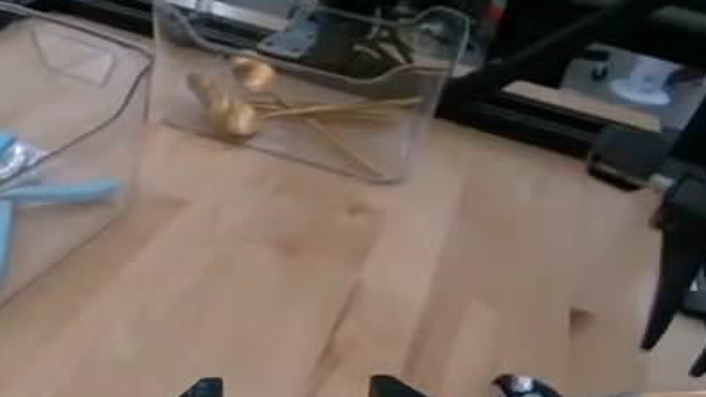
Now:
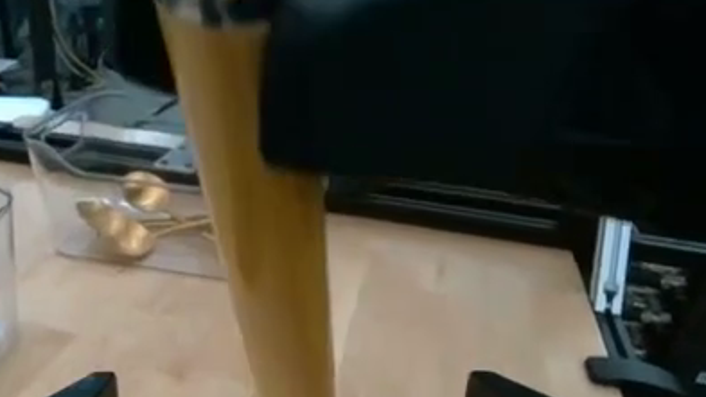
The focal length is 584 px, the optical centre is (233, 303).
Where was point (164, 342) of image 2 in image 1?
[272, 220]
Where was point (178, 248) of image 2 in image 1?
[283, 133]
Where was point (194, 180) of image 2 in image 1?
[301, 66]
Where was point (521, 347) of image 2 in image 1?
[613, 272]
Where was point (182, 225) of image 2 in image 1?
[289, 110]
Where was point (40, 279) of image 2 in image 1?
[151, 146]
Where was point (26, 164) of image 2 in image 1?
[127, 28]
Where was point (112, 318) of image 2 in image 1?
[222, 192]
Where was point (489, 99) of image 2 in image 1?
moved
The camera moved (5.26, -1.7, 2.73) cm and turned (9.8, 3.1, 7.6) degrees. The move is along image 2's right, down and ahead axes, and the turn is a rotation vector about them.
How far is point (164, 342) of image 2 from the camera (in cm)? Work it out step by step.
Match in image 1: (272, 220)
Lens distortion: small
Without the rotation = (272, 220) rotated by (-9.8, -3.1, -7.6) degrees = (236, 318)
Disparity in x = 236 - 164 = 72 px
Pixels from centre = 236 - 233 = 3 px
Depth = (focal length * move right - pixels from centre * move ahead) / disparity = (584 * 5.26 - 3 * 2.73) / 72 = (3071.84 - 8.19) / 72 = 3063.65 / 72 = 42.6 cm
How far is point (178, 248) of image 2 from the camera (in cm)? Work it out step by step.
Match in image 1: (283, 133)
Lens distortion: small
Without the rotation = (283, 133) rotated by (-9.8, -3.1, -7.6) degrees = (235, 234)
Disparity in x = 235 - 178 = 57 px
Pixels from centre = 235 - 233 = 2 px
Depth = (focal length * move right - pixels from centre * move ahead) / disparity = (584 * 5.26 - 2 * 2.73) / 57 = (3071.84 - 5.46) / 57 = 3066.38 / 57 = 53.8 cm
